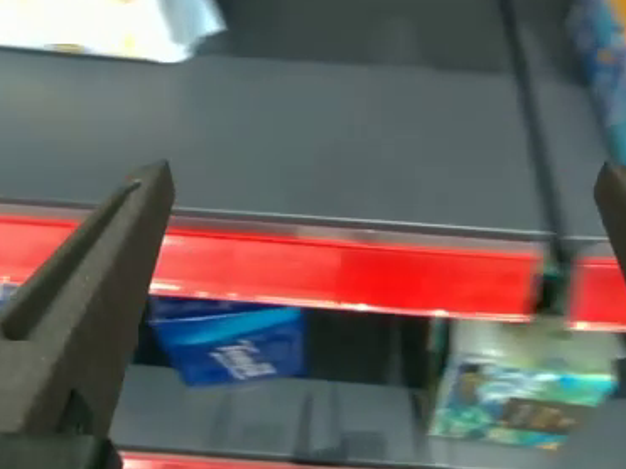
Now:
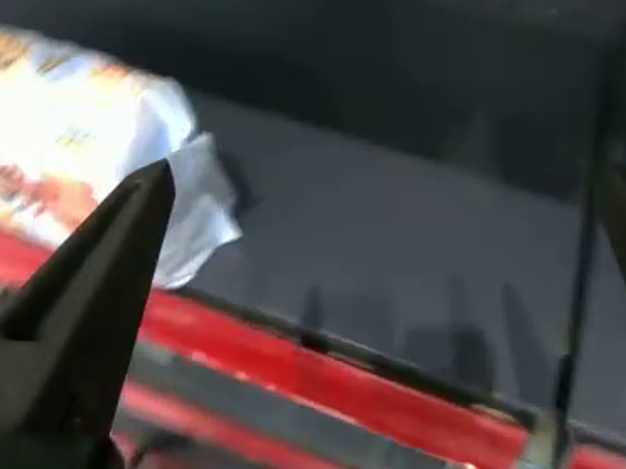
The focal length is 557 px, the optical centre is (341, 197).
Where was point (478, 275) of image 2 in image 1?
[443, 141]
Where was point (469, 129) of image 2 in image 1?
[392, 36]
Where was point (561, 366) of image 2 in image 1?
[544, 194]
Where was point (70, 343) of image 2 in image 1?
on the gripper
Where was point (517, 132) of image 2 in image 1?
[435, 32]
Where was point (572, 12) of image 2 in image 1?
out of view
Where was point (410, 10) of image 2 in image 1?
out of view
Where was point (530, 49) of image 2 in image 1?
out of view
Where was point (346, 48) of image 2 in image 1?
out of view
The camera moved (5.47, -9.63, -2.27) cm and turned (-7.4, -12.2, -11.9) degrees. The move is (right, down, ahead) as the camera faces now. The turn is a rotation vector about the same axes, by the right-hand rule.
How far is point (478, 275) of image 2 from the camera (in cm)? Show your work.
Same point in image 1: (443, 141)
Lens distortion: small
Corrected for the turn = (443, 141) rotated by (7.4, 12.2, 11.9) degrees = (594, 98)
Shift in y = 98 - 275 = -177 px
Pixels from centre = 98 - 197 = -99 px
Depth = (focal length · move down - pixels from centre · move ahead) / shift = (557 · (-9.63) - (-99) · (-2.27)) / (-177) = (-5363.91 - 224.73) / (-177) = -5588.64 / (-177) = 31.6 cm
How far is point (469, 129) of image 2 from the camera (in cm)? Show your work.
Same point in image 1: (392, 36)
Lens distortion: small
Corrected for the turn = (392, 36) rotated by (7.4, 12.2, 11.9) degrees = (565, -27)
Shift in y = -27 - 129 = -156 px
Pixels from centre = -27 - 197 = -224 px
Depth = (focal length · move down - pixels from centre · move ahead) / shift = (557 · (-9.63) - (-224) · (-2.27)) / (-156) = (-5363.91 - 508.48) / (-156) = -5872.39 / (-156) = 37.6 cm
